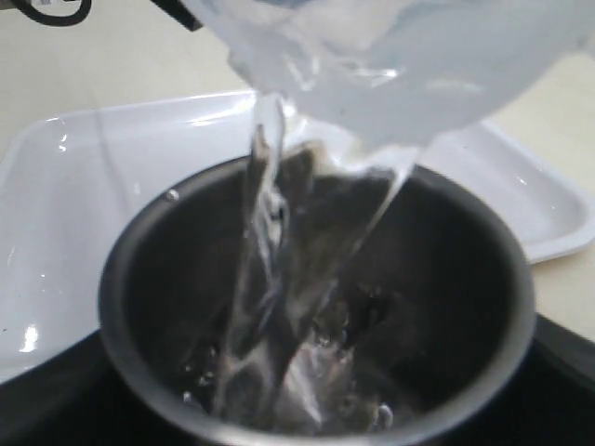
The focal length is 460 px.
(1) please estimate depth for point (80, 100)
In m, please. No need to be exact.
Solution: 0.33 m.
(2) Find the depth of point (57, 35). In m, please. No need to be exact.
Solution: 0.46 m.
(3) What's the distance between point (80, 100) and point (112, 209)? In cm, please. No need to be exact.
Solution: 14 cm.
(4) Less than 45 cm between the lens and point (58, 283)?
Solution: Yes.
